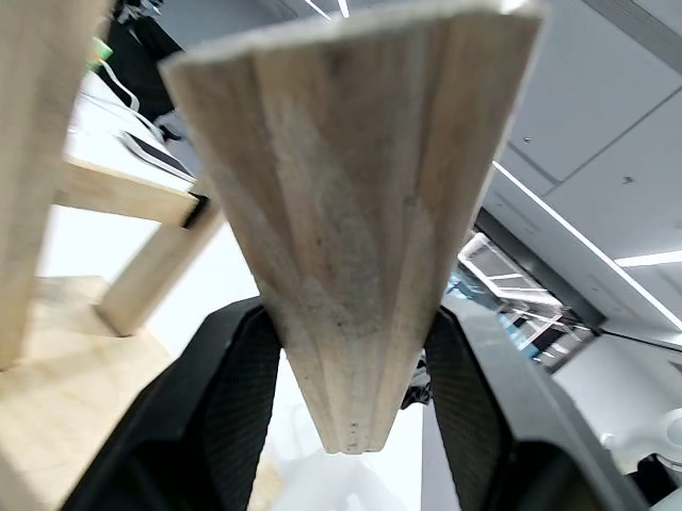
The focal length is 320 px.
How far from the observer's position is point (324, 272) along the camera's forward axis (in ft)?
0.211

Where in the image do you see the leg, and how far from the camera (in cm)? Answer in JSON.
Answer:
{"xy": [353, 244], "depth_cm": 6.0}

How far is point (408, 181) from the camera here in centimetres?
5.3

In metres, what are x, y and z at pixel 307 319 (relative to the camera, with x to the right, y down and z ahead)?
(-0.009, 0.010, 0.076)

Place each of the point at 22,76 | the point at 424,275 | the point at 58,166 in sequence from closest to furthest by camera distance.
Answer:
the point at 424,275 < the point at 22,76 < the point at 58,166

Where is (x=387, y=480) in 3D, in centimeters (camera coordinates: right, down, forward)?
(5.3, 27.1, 43.4)

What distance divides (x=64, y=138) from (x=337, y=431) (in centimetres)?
16.1

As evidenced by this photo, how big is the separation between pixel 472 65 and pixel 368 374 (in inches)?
2.99

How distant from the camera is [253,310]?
77 mm

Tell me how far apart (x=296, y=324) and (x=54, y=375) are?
0.209 meters

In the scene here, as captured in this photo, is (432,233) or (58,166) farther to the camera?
(58,166)

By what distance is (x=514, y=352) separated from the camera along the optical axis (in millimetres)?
61

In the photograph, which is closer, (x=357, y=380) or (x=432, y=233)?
(x=432, y=233)

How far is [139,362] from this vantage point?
0.816 ft

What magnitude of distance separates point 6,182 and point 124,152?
1.961 feet

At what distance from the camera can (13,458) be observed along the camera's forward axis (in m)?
0.150

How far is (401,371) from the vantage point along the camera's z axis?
9.7 centimetres

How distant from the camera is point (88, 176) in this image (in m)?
0.164
